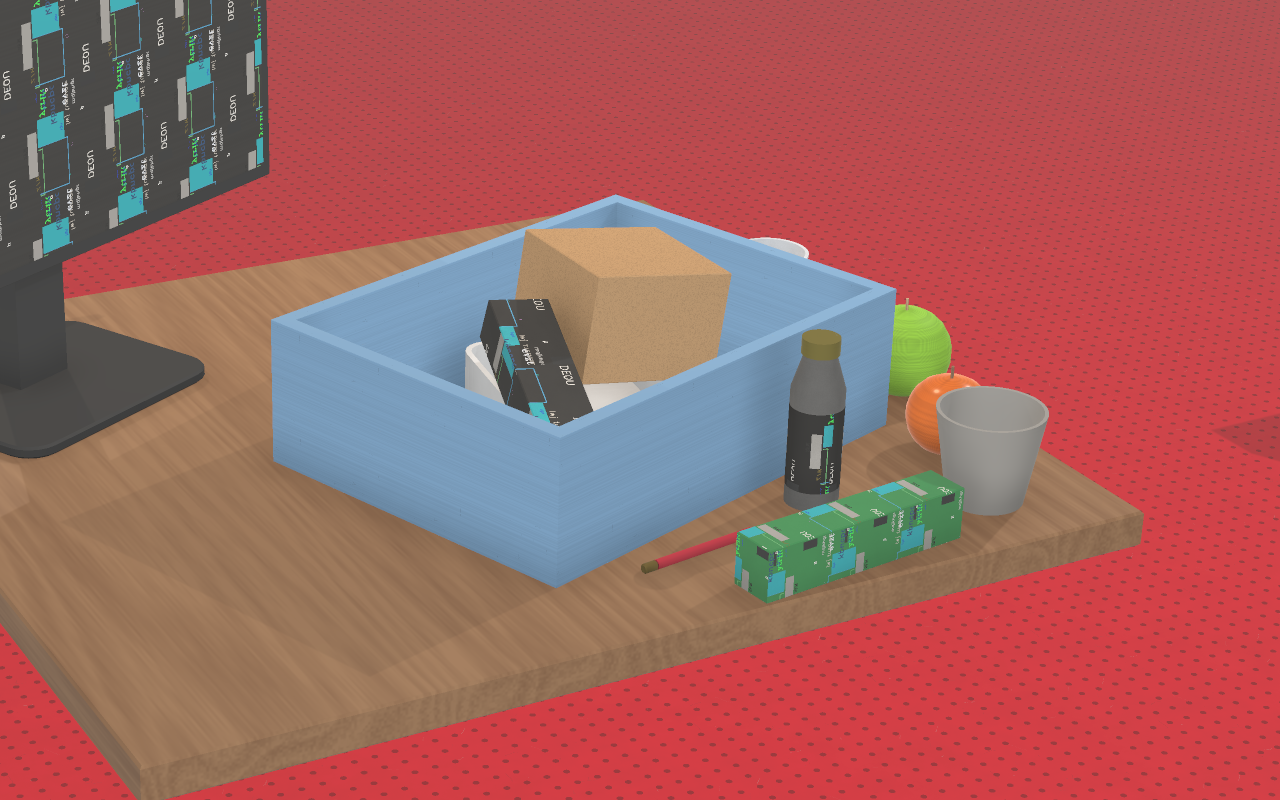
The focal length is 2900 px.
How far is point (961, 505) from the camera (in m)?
2.175
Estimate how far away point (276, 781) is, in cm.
300.7
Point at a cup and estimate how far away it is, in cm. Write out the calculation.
Position in the image: (990, 445)
Endpoints: (940, 451), (1038, 451)
Span in pixels = 1038 - 940 = 98 px
True span ≈ 7.4 cm
Distance = focal length × true span / span in pixels = 2900 × 7.4 / 98 = 219.0 cm
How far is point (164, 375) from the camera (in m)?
2.386
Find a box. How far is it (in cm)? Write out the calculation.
Position in the image: (848, 536)
Endpoints: (837, 500), (861, 571)
Span in pixels = √((861 - 837)² + (571 - 500)²) = 75 px
True span ≈ 5.5 cm
Distance = focal length × true span / span in pixels = 2900 × 5.5 / 75 = 212.7 cm
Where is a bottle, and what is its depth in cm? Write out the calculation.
Position in the image: (815, 423)
Endpoints: (810, 508), (821, 329)
Span in pixels = √((821 - 810)² + (508 - 329)²) = 179 px
True span ≈ 14.0 cm
Distance = focal length × true span / span in pixels = 2900 × 14.0 / 179 = 226.8 cm
